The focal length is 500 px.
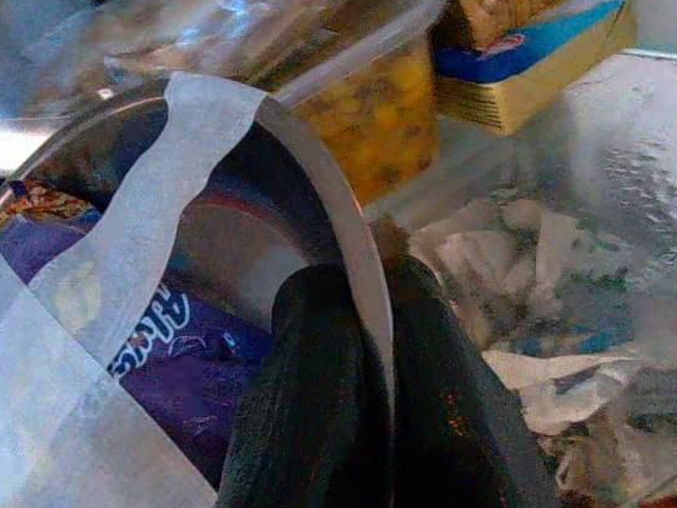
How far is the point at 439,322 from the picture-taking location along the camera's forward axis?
0.069 m

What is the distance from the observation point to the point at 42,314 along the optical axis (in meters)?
0.115

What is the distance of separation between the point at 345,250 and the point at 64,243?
9.0cm

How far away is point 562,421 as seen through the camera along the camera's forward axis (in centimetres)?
20.1

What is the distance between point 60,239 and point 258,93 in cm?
6.9

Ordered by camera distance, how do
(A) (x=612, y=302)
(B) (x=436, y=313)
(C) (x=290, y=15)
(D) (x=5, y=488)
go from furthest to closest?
(A) (x=612, y=302), (C) (x=290, y=15), (D) (x=5, y=488), (B) (x=436, y=313)

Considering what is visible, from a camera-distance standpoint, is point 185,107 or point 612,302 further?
point 612,302

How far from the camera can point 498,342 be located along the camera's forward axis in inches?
9.07

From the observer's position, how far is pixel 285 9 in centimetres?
15.7

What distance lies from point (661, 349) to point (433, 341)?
16.3 cm

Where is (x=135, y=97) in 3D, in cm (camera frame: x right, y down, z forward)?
(-5.9, -4.5, 14.2)

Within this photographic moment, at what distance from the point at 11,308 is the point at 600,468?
0.222 metres

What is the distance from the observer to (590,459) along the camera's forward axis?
21.0cm

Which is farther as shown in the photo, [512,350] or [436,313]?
[512,350]

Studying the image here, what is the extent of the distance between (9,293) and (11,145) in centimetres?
7.0

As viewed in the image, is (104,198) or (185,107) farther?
(104,198)

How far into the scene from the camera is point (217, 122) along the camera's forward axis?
0.361ft

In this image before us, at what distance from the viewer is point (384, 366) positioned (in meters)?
0.069

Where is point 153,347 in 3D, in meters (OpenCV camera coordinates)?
(-0.039, 0.020, 0.104)

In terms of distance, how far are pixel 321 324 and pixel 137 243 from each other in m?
0.060

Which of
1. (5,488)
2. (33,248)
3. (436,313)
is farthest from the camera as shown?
(33,248)

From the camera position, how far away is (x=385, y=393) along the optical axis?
2.71 inches

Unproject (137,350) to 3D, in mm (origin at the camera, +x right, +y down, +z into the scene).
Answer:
(-42, 20, 104)
